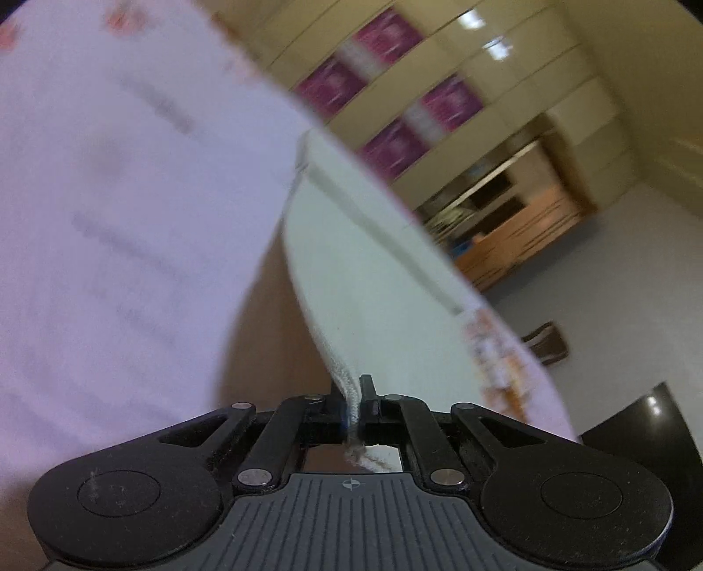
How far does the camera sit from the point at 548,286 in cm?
286.1

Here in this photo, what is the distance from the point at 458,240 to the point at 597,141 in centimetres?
324.4

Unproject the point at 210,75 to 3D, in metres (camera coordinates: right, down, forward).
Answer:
(-0.167, -0.269, 0.290)

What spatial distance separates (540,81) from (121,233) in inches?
125.52

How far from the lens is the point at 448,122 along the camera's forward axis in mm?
2361

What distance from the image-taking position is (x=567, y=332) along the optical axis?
95.54 inches

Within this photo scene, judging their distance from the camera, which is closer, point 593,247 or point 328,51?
point 328,51

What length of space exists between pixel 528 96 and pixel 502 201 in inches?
119.39

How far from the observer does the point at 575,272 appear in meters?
2.680

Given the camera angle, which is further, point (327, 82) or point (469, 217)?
point (469, 217)

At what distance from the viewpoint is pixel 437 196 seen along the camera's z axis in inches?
121.92

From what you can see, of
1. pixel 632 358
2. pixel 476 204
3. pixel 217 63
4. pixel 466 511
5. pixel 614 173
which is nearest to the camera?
pixel 466 511

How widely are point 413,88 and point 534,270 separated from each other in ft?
7.134

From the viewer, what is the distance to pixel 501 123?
2.325 metres

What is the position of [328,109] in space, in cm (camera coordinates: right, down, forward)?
(-19.5, -156.4, 230.1)

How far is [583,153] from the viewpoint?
2406mm

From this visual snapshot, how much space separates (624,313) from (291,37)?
345.7 centimetres

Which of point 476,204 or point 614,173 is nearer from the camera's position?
point 614,173

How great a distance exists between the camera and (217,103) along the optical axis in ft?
0.866

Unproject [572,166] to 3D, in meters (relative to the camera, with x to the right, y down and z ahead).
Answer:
(2.209, -1.405, 2.569)

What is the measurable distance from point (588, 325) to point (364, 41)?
2.940 metres

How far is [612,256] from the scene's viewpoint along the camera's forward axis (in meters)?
2.389

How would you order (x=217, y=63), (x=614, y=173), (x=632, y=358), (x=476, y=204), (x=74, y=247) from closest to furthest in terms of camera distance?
(x=74, y=247) < (x=217, y=63) < (x=632, y=358) < (x=614, y=173) < (x=476, y=204)
